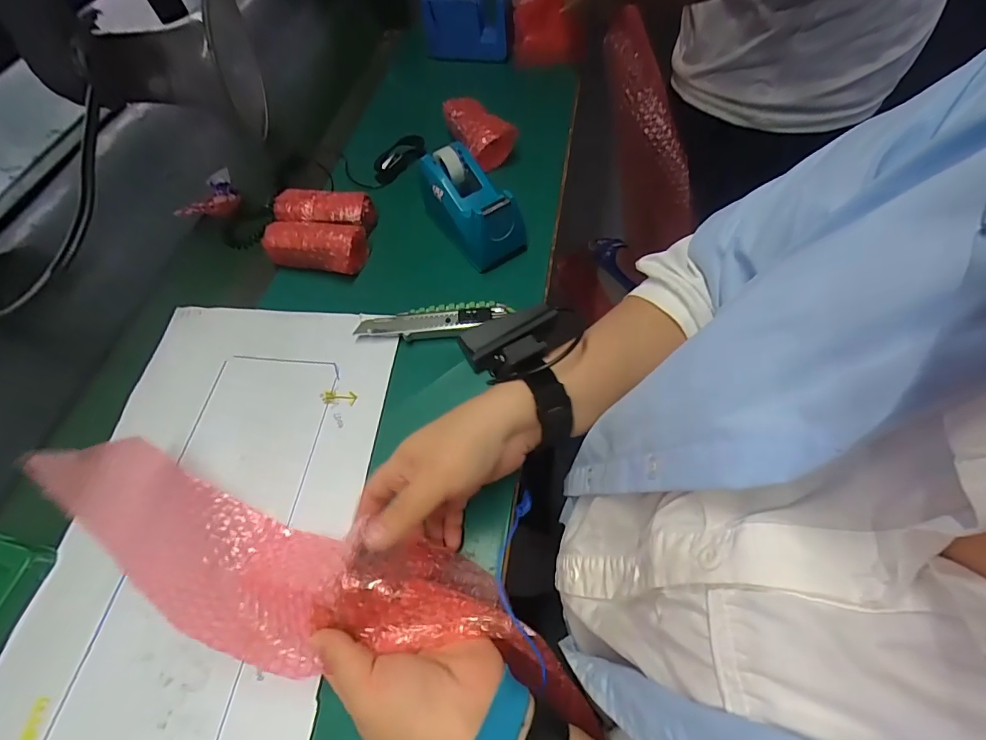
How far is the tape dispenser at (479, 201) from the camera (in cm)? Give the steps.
Edge pixels: (425, 154), (515, 256)
True size ≈ 14.4 cm
Size in the image = √((515 − 425)² + (256 − 154)²) = 136 px
Focal length ≈ 440 px
Distance = focal length × true size / size in the image = 440 × 14.4 / 136 = 46.6 cm
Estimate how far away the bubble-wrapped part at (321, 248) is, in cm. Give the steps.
Edge pixels: (261, 241), (368, 252)
True size ≈ 11.9 cm
Size in the image = √((368 − 261)² + (252 − 241)²) = 108 px
Distance = focal length × true size / size in the image = 440 × 11.9 / 108 = 48.5 cm
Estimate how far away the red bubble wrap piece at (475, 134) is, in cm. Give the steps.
Edge pixels: (447, 99), (503, 163)
True size ≈ 10.8 cm
Size in the image = √((503 − 447)² + (163 − 99)²) = 85 px
Distance = focal length × true size / size in the image = 440 × 10.8 / 85 = 55.9 cm
